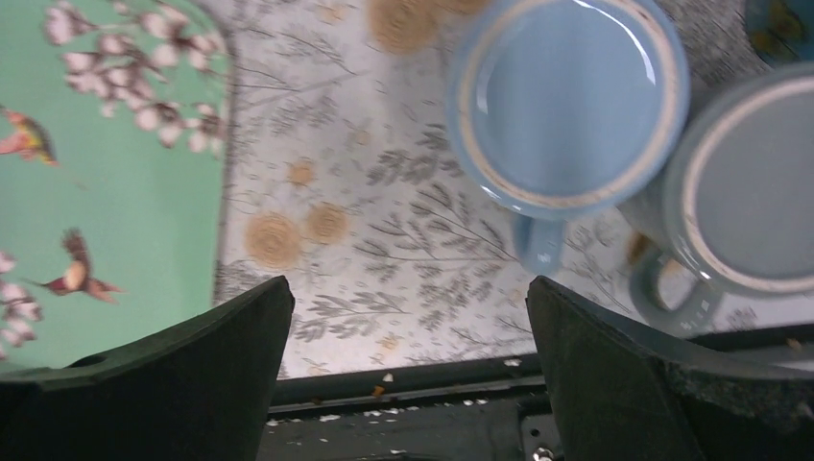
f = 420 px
Q1. Compared with the light blue mug at (566, 96), does the grey-blue mug at (749, 192) have more room between it and the photo's top edge?
A1. yes

Q2. If this image were mirrored left-to-right, would the light blue mug at (566, 96) then be to the left or right of the grey-blue mug at (749, 192)?
A2. right

Q3. Would a robot that believes the grey-blue mug at (749, 192) is further left than the light blue mug at (566, 96) in this view be mistaken?
A3. yes

